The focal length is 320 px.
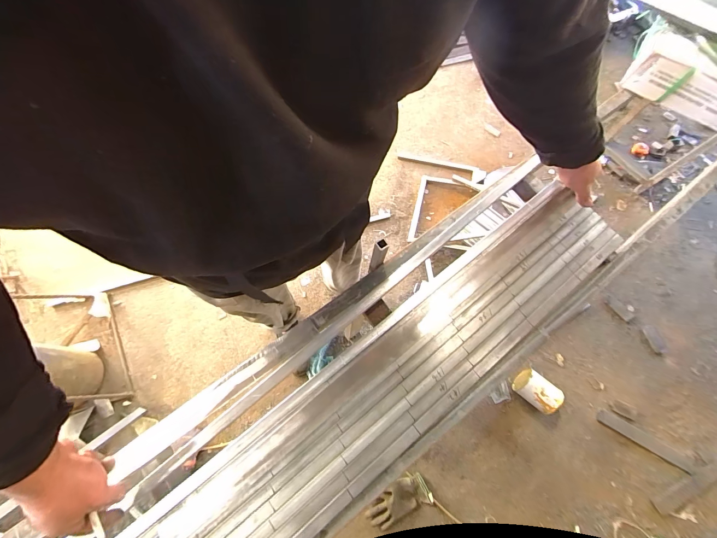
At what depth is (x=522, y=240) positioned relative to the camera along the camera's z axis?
24.92 inches

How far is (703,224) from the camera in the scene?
1.276 meters

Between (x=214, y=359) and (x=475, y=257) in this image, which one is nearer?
(x=475, y=257)

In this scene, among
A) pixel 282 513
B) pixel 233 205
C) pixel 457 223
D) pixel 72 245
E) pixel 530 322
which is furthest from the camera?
pixel 72 245

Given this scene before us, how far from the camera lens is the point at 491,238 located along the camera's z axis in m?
0.637

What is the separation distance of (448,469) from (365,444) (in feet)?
2.593

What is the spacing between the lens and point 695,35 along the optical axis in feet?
2.317

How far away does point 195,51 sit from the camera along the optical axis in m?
0.148

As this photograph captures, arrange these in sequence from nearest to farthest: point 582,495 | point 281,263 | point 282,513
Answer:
point 281,263
point 282,513
point 582,495

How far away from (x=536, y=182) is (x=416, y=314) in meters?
0.399

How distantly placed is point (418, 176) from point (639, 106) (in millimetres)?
879

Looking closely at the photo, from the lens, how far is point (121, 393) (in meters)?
1.136

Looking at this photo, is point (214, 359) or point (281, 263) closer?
point (281, 263)

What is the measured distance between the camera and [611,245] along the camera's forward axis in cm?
63.8

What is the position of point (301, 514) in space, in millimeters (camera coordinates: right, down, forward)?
(-86, 372, 480)

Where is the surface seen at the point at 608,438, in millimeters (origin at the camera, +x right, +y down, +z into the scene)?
(904, 611, 1147)

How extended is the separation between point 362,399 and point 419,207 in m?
1.018

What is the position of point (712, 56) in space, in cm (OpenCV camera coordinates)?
(72.9, -43.7, 65.4)

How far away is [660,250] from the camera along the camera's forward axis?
1.255 meters

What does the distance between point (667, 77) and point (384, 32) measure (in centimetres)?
89.8

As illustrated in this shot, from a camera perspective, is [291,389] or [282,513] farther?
[291,389]

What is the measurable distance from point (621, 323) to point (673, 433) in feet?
1.356

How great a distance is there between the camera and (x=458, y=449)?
3.702 feet
